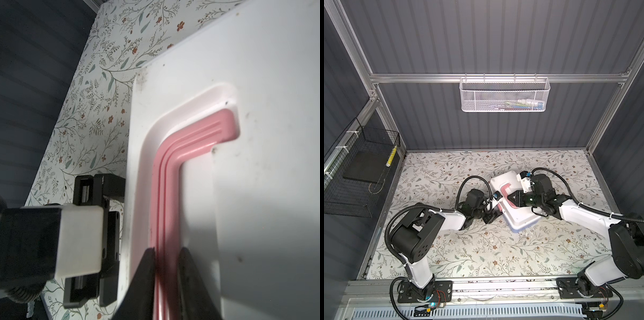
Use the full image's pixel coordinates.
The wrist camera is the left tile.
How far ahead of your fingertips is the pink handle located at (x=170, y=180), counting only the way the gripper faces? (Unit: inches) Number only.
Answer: 1.1
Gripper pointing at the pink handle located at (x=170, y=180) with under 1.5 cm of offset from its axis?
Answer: No
